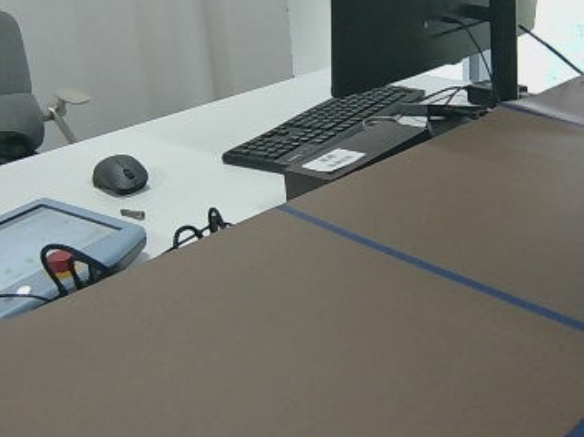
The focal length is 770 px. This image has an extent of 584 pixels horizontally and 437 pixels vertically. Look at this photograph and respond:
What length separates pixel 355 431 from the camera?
479 millimetres

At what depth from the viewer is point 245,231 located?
751mm

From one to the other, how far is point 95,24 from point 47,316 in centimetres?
216.8

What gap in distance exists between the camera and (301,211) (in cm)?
77.8

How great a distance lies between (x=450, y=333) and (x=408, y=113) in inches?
28.86

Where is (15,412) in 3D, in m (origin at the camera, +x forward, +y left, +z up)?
(0.529, 0.182, -0.128)

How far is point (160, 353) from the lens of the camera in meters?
0.576

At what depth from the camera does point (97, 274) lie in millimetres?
747

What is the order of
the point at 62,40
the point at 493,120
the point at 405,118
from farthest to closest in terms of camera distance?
1. the point at 62,40
2. the point at 405,118
3. the point at 493,120

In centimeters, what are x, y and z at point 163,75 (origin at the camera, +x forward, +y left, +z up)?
(275.2, 45.6, 51.1)

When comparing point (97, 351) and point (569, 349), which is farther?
point (97, 351)

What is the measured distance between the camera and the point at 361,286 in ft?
2.084

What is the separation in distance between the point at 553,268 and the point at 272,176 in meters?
0.576

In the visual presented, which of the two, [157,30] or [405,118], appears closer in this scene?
[405,118]

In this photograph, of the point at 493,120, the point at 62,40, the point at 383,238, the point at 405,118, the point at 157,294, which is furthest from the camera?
the point at 62,40

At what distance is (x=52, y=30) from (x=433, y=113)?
172.6 centimetres

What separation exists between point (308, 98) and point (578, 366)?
1.056 metres

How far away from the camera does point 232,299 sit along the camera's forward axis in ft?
2.085

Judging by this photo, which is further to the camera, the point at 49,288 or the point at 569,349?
the point at 49,288

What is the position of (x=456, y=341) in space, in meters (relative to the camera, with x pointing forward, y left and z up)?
(0.553, -0.118, -0.088)

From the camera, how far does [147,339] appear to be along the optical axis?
1.949ft

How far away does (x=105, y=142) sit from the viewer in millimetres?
1352

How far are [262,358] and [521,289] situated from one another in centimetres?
21.2
